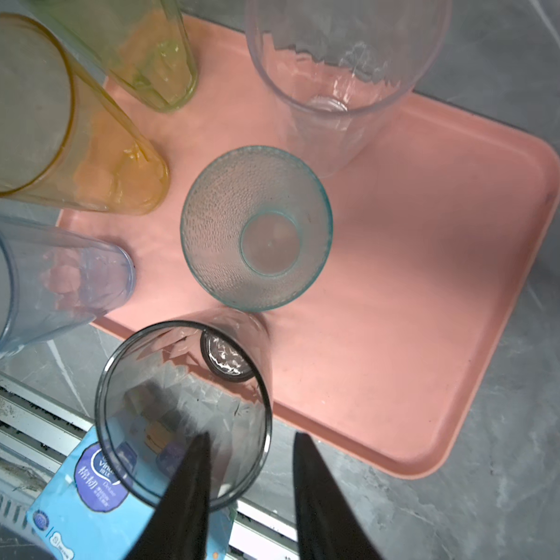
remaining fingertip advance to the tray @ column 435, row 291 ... 158 millimetres
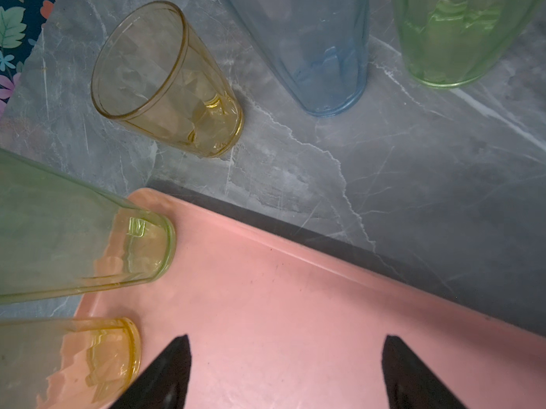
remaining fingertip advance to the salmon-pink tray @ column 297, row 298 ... 75 millimetres
